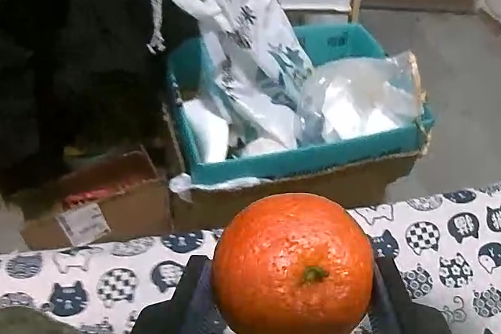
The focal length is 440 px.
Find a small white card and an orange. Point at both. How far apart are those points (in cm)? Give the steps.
Small white card: pixel (84, 224), depth ≈ 68.7 cm
Orange: pixel (292, 269), depth ≈ 10.1 cm
Gap across the image ≈ 35.8 cm
Depth gap = 68.7 − 10.1 = 58.6 cm
Straight-line distance = √(gap across the image² + depth gap²) = √(35.8² + 58.6²) = 68.7 cm
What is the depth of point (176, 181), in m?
0.549
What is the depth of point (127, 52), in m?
0.574
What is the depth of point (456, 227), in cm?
45.1
